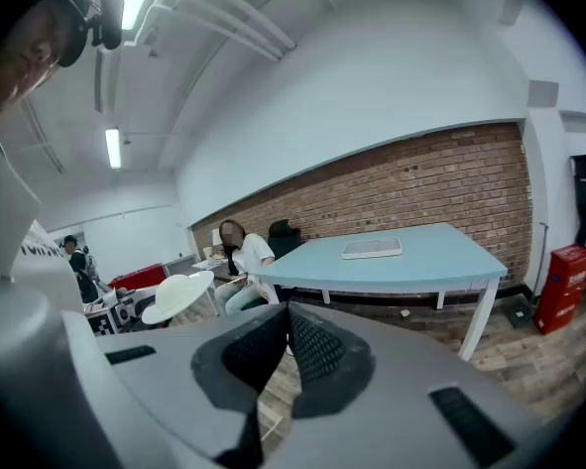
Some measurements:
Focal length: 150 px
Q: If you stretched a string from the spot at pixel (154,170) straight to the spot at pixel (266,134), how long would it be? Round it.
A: 3.5 m
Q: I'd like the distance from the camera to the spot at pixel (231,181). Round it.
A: 1.9 m
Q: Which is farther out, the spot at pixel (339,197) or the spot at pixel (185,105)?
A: The spot at pixel (185,105)
